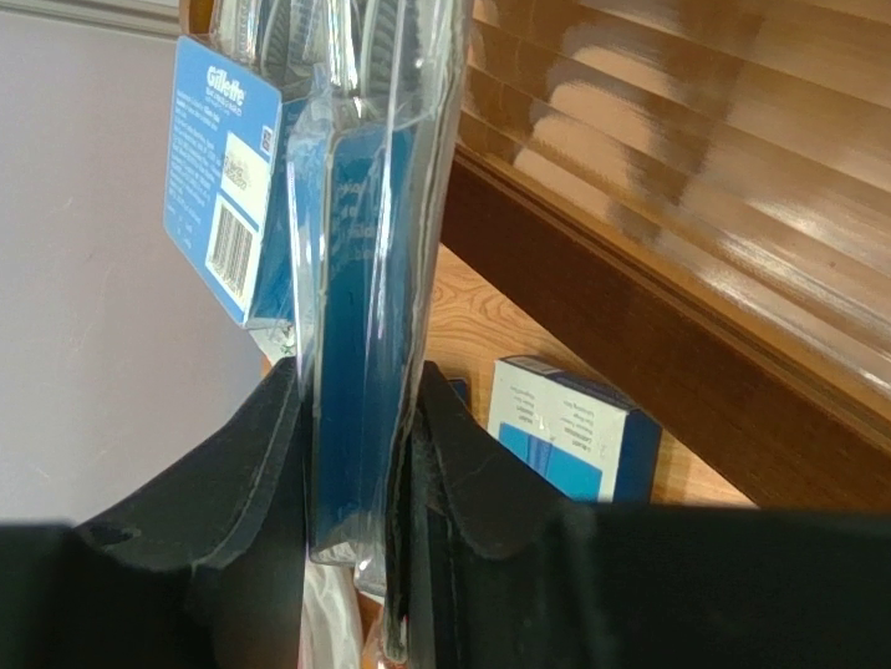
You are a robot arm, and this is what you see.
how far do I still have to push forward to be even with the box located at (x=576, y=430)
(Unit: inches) Something like 6.1 inches.
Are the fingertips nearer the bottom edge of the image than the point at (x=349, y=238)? Yes.
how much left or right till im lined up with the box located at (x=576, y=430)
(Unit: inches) Looks like 5.4 inches right.
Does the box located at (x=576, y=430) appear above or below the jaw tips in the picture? In the picture, the box located at (x=576, y=430) is below the jaw tips.
